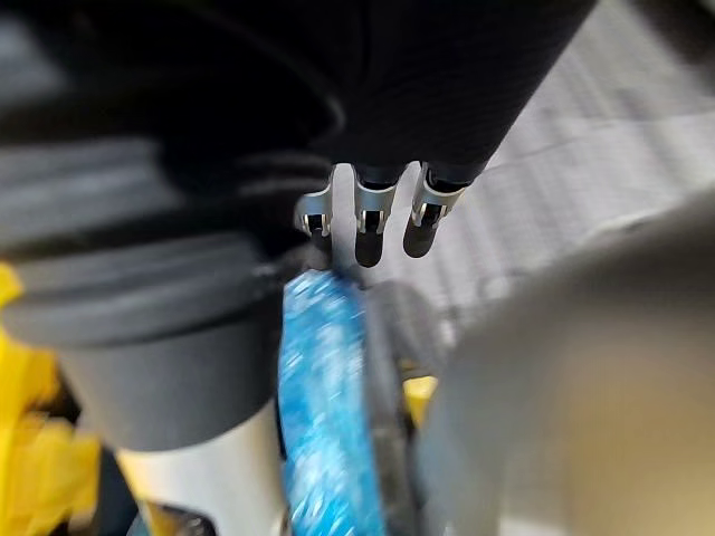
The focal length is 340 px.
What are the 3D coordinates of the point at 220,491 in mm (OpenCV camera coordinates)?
(-23, 39, 63)

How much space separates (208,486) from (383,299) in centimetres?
59.1

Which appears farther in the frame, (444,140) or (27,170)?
(444,140)

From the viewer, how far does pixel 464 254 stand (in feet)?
1.987

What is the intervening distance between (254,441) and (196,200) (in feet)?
0.153

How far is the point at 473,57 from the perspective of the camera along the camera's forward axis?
57mm

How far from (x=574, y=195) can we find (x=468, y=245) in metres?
0.185

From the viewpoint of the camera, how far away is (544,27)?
0.176 feet

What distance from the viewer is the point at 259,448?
67 millimetres

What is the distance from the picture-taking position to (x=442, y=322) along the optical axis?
587 mm

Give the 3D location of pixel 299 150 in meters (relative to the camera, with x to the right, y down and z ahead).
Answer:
(-0.008, -0.022, 0.057)

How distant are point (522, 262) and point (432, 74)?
22.73 inches

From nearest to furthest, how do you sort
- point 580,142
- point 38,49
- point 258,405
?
point 38,49 < point 258,405 < point 580,142

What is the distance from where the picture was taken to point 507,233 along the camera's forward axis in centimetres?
58.6

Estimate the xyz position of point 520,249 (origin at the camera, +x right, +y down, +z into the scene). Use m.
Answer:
(0.295, -0.057, 0.571)

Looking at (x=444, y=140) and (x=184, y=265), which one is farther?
(x=444, y=140)

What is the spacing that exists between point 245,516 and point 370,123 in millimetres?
84

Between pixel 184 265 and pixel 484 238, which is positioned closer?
pixel 184 265

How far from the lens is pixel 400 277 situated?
0.641 m

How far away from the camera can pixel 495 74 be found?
0.200 ft

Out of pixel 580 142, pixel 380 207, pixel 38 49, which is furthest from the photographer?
pixel 580 142

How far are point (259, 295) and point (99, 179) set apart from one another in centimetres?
2.7

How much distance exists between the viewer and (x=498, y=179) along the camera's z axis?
2.032ft
